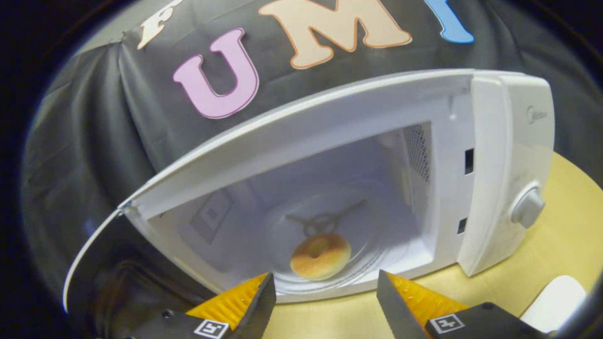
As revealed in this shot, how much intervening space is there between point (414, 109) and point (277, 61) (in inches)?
19.15

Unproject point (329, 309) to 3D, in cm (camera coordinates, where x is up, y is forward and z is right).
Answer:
(-21.2, 20.4, 3.3)

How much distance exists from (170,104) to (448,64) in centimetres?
90.2

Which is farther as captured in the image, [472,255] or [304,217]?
[304,217]

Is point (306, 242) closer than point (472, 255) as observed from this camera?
No

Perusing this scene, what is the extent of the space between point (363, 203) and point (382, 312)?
0.665 ft

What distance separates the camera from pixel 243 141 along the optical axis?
12.4cm

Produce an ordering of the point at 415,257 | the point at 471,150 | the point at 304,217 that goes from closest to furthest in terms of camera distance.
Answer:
the point at 471,150 → the point at 415,257 → the point at 304,217

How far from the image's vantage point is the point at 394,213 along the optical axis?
0.884 feet

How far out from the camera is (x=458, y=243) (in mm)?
156

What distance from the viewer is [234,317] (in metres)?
0.070

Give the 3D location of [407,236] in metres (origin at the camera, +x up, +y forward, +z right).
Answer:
(-0.097, 0.220, 0.137)

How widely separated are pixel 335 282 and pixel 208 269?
0.547 feet

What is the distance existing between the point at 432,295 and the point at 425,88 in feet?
0.469

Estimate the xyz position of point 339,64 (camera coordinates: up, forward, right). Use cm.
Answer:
(32.7, 47.0, 9.4)

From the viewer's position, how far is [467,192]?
0.419ft

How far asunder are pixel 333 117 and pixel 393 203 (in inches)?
9.48

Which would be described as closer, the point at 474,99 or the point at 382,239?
the point at 474,99

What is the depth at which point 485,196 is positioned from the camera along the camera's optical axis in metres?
0.110

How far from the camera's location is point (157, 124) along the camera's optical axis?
569 millimetres

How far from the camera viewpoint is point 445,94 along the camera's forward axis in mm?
97

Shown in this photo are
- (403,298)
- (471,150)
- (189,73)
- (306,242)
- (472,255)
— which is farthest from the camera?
(189,73)

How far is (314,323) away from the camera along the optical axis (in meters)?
0.188
